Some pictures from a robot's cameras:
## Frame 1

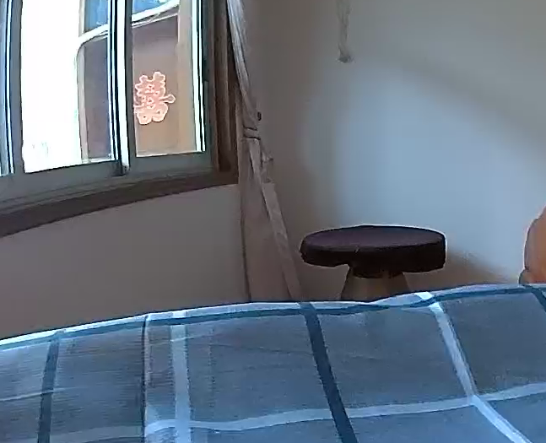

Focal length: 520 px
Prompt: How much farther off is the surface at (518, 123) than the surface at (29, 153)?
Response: 0.8 meters

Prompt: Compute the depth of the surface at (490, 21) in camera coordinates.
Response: 2.3 meters

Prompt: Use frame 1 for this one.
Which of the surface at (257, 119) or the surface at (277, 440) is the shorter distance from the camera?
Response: the surface at (277, 440)

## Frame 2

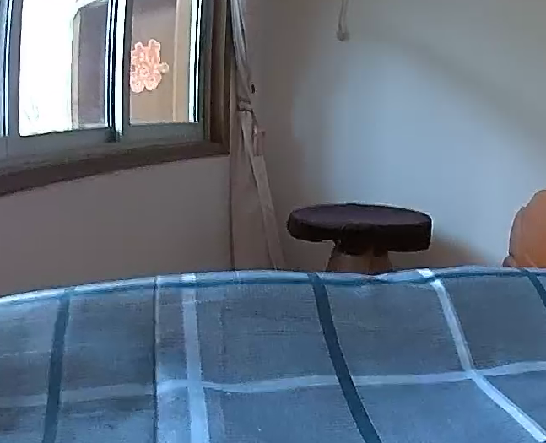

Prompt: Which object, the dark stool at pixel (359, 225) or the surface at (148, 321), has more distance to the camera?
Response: the dark stool at pixel (359, 225)

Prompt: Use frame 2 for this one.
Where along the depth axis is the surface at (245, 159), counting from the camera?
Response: 2.5 meters

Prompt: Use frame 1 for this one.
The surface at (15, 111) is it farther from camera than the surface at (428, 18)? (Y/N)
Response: N

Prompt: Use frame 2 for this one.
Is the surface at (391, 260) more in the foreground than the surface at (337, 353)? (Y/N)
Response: N

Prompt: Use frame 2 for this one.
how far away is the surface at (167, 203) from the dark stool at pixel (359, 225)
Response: 0.8 meters

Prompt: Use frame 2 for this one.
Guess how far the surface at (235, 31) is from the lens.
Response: 2.4 meters

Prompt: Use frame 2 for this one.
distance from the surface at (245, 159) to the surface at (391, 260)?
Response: 0.9 meters

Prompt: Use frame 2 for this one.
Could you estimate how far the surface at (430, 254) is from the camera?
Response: 2.6 meters

